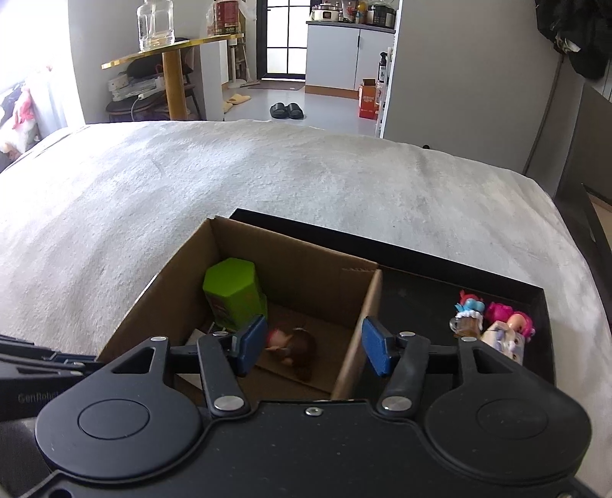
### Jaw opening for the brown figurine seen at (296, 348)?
around 0.042 meters

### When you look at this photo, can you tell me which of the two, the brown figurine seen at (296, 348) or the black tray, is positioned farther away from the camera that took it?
the black tray

